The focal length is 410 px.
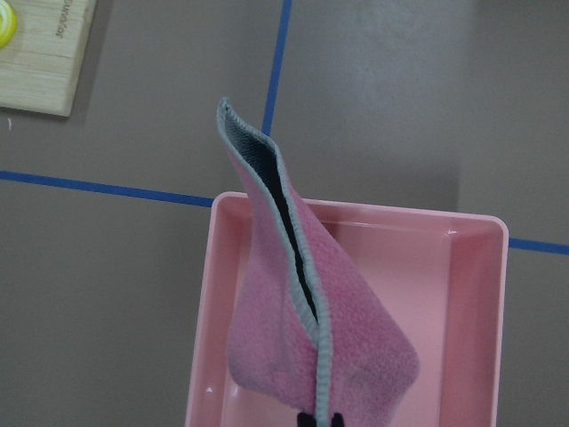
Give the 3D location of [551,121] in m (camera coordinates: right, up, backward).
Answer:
(0.283, 0.096, -0.435)

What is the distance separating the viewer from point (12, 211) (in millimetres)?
471

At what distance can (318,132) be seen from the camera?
45.2cm

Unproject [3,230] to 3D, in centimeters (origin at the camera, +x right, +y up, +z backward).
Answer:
(-32.4, -2.1, -47.0)

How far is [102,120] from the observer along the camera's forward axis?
1.546 feet

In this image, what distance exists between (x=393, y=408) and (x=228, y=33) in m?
0.42

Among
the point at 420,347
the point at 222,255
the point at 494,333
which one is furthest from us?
the point at 420,347

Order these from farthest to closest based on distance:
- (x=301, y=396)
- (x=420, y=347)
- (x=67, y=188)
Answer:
(x=67, y=188) → (x=420, y=347) → (x=301, y=396)

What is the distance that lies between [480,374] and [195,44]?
0.44 meters

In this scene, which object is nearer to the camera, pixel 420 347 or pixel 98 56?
pixel 420 347

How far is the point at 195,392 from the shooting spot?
33.4cm

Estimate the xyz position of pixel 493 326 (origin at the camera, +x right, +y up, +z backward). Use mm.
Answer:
(168, -92, -331)

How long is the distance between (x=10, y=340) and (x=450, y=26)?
601 millimetres

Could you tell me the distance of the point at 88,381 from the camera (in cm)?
44.9

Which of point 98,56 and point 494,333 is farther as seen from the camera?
point 98,56

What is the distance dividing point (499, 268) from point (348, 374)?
21.6 centimetres

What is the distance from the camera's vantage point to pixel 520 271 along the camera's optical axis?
0.43 m

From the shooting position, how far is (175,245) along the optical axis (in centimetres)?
45.4

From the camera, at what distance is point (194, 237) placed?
45.3 centimetres

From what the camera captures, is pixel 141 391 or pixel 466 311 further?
pixel 141 391

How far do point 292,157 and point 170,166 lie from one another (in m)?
0.14

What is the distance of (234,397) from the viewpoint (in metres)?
0.43

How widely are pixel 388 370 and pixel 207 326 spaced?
0.663ft
